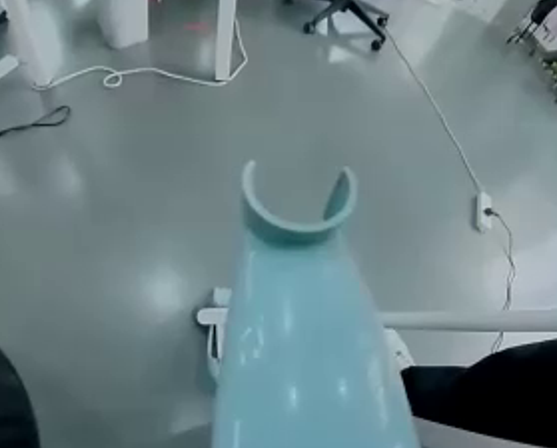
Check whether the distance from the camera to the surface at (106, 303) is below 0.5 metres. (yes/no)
No
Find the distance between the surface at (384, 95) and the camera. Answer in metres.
Approx. 1.340 metres
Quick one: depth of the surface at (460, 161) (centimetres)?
Approx. 120.5 centimetres
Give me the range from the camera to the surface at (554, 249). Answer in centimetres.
Approx. 105.9 centimetres
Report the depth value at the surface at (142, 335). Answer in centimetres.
Approx. 66.1 centimetres
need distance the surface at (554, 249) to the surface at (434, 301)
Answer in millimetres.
Approx. 851 millimetres
